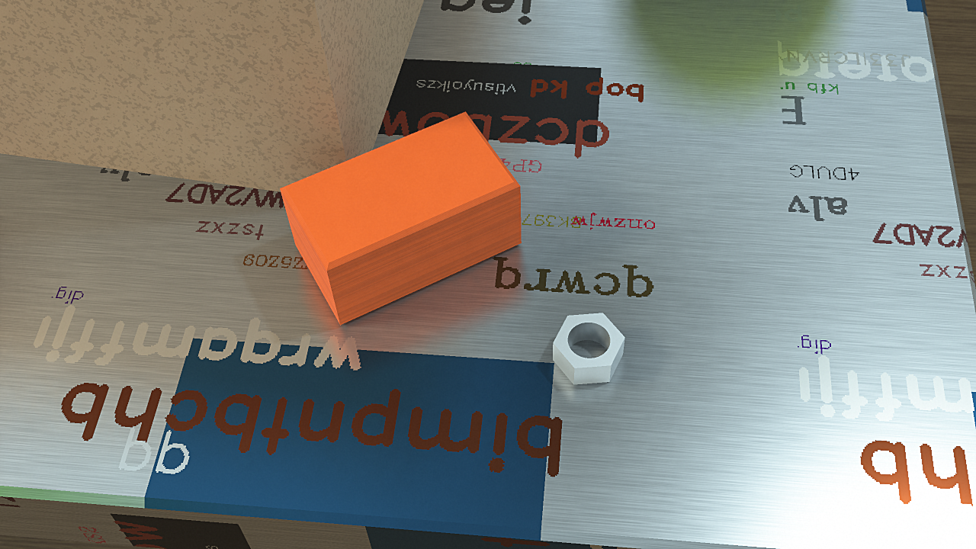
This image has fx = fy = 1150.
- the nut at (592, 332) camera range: 30 centimeters
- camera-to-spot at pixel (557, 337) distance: 30 centimeters
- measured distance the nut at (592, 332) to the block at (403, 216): 6 centimeters
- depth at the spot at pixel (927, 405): 29 centimeters
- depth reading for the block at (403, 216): 30 centimeters
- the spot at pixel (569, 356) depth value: 29 centimeters
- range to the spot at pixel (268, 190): 34 centimeters
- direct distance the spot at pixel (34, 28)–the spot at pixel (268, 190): 8 centimeters
